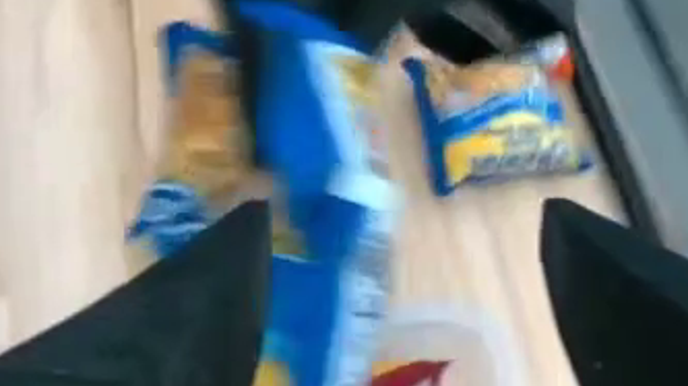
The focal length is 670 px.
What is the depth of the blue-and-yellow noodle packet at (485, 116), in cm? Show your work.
True size ≈ 12.1 cm
Endpoints: (423, 127), (561, 103)
Size in pixels = √((561 - 423)² + (127 - 103)²) = 140 px
Depth = focal length × true size / size in pixels = 670 × 12.1 / 140 = 57.9 cm
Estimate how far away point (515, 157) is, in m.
0.536
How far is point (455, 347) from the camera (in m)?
0.486
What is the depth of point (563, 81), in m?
0.632
